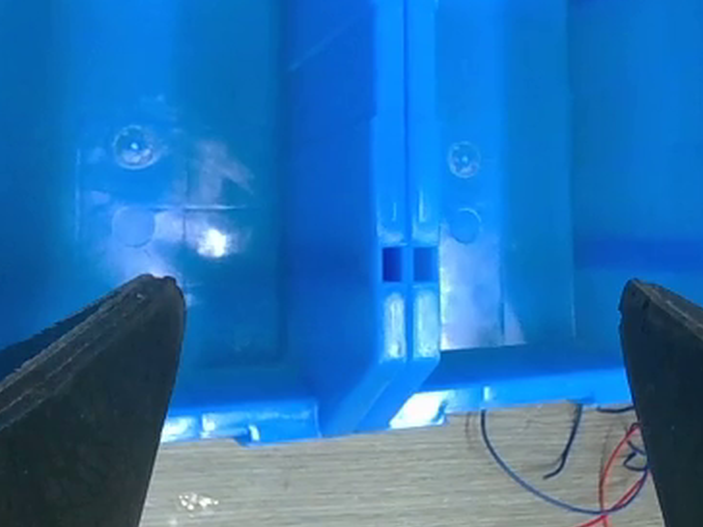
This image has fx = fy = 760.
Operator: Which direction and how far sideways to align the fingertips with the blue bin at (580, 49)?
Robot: Right: 8.7 centimeters
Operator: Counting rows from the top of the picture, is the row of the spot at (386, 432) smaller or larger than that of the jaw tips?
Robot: Larger
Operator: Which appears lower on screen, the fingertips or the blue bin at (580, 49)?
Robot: The fingertips
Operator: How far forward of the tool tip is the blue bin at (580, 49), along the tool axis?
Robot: 22.2 centimeters
